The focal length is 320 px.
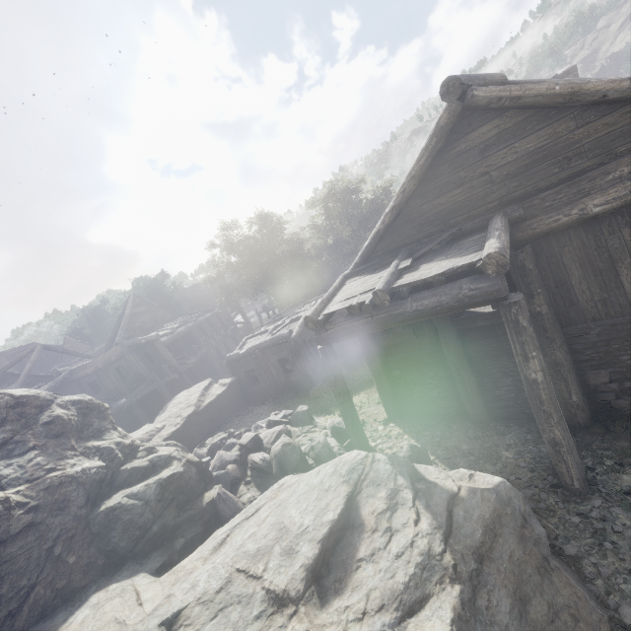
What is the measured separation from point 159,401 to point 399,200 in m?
20.4

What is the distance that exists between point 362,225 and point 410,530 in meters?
24.2

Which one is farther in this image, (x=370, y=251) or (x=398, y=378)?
(x=398, y=378)

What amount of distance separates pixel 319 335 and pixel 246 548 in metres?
4.63

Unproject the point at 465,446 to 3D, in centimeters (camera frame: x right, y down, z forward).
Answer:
(381, 331, 800)

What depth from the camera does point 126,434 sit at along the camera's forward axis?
28.9 feet

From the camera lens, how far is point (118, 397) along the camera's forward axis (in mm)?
21297

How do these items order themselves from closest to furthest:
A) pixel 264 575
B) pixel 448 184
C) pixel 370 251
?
pixel 264 575
pixel 448 184
pixel 370 251

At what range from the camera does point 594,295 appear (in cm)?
645

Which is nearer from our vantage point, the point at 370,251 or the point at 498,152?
the point at 498,152

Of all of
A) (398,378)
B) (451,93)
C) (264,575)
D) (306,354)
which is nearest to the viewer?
(264,575)

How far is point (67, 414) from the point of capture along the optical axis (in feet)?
23.7

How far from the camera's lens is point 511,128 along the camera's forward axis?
6.21 meters

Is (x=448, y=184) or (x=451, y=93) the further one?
(x=448, y=184)

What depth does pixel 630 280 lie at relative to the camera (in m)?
6.00

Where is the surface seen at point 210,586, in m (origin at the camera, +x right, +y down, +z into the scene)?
(-1.67, 4.30, 5.01)

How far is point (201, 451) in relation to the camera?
11680 millimetres

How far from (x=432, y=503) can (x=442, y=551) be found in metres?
0.72

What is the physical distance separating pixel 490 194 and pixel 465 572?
6968 millimetres

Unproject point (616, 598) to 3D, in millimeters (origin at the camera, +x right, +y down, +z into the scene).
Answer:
(4098, 3857, 4293)

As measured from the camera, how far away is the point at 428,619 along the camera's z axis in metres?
4.02

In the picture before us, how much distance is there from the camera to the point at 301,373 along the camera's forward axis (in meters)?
15.7

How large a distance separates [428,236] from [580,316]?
3.68 metres
